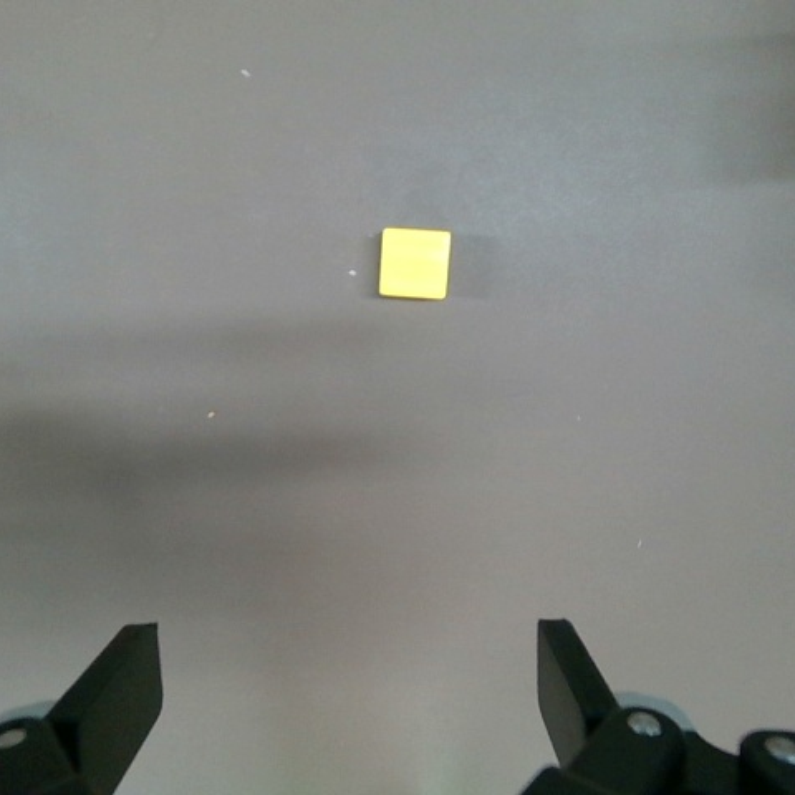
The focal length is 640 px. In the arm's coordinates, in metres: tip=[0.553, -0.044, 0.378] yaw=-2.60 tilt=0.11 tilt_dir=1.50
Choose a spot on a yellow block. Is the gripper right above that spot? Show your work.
Yellow block: pixel (414, 255)
Going straight down, the gripper lands at: (403, 375)
Offset right in the image ≈ 0.011 m
Offset up in the image ≈ 0.097 m
Image right, in the arm's axes = (cos(yaw), sin(yaw)) = (cos(-2.60), sin(-2.60)) = (-0.857, -0.516)
Image up, in the arm's axes = (-sin(yaw), cos(yaw)) = (0.516, -0.857)
Move = offset right × image right + offset up × image up = 0.011 × (-0.857, -0.516) + 0.097 × (0.516, -0.857) = (0.041, -0.089) m
Goal = tip + move = (0.553, -0.044) + (0.041, -0.089) = (0.594, -0.133) m
Length of the move = √(0.041² + (-0.089)²) = 0.098 m
Lined up (within 0.02 m)? 0.098 ≥ 0.02, so no
